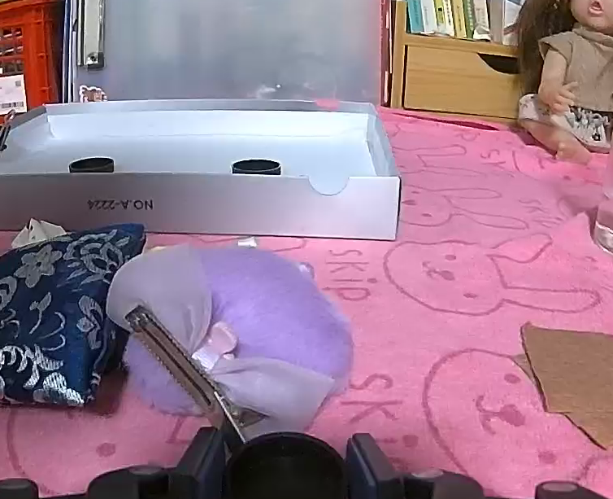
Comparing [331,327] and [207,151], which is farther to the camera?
[207,151]

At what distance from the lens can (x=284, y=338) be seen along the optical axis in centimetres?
17.8

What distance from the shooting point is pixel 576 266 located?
299 millimetres

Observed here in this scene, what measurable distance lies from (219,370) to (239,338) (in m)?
0.011

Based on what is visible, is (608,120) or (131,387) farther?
(608,120)

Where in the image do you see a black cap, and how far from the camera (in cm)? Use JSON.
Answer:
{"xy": [284, 491], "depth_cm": 12.5}

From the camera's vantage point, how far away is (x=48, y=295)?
181mm

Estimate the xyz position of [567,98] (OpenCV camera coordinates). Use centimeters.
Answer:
(23.7, -14.0, 50.7)

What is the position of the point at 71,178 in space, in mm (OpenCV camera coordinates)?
(-125, -39, 307)

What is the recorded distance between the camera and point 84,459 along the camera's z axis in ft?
0.543

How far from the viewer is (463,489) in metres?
0.087

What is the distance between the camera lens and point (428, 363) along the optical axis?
0.219m

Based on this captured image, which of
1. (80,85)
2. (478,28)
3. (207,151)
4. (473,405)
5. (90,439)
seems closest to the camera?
(90,439)

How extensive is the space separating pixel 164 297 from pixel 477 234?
0.725 ft

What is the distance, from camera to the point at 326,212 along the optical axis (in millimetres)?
311

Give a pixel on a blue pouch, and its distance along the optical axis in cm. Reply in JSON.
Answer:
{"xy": [22, 322], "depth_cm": 17.4}

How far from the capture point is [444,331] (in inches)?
9.46

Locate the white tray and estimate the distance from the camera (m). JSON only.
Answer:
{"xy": [160, 212], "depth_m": 0.313}

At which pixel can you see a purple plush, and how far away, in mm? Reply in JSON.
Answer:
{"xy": [241, 326], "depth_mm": 174}

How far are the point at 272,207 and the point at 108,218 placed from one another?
3.51 inches

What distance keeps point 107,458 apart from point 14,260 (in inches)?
3.13
